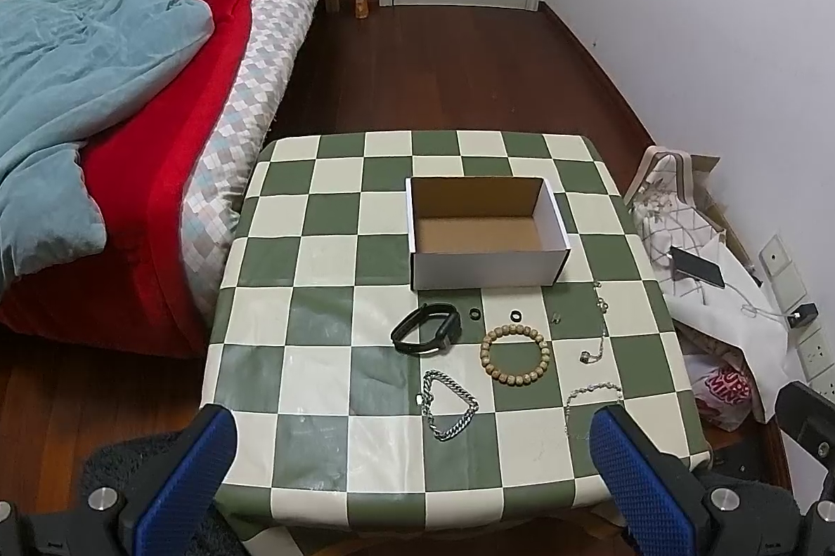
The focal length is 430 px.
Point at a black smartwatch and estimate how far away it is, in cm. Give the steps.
Location: (448, 332)
Edges: (391, 336), (459, 321)
Span in the image = √((459 - 391)² + (336 - 321)²) = 70 px
Real span ≈ 7.6 cm
Distance = focal length · real span / span in the image = 430 · 7.6 / 70 = 46.7 cm
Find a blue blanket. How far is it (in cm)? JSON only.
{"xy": [112, 41], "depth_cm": 65.6}
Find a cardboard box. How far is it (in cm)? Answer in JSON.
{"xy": [475, 231], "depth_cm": 55.7}
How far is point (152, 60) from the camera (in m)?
0.673
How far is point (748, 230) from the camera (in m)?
0.858
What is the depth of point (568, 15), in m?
1.798
